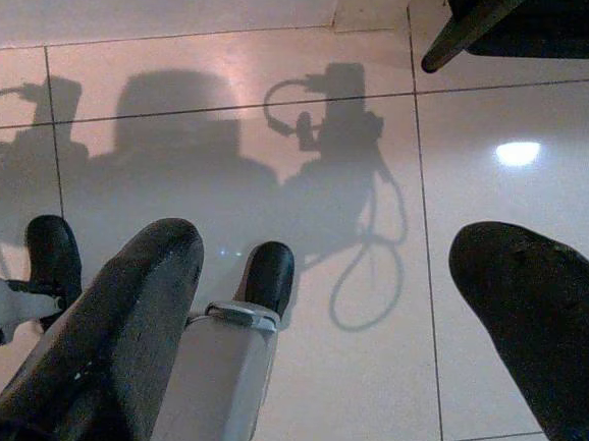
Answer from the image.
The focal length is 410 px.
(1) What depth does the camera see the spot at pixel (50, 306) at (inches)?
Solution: 22.1 inches from the camera.
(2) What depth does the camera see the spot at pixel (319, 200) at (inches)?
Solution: 25.5 inches from the camera.
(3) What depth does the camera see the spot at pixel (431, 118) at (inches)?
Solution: 25.4 inches from the camera.
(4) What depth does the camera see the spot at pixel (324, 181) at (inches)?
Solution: 25.5 inches from the camera.
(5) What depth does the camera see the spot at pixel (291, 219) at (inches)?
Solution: 25.6 inches from the camera.
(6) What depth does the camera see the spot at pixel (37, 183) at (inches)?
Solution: 25.1 inches from the camera.
